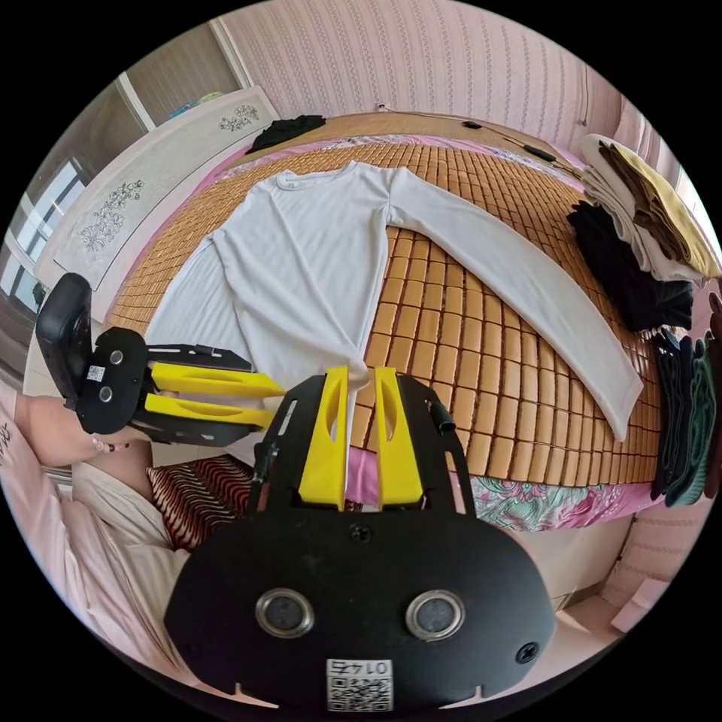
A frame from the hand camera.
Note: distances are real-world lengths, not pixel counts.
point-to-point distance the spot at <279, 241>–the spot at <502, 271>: 40.5 cm
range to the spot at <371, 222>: 33.7 cm
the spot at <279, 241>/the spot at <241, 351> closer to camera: the spot at <241, 351>
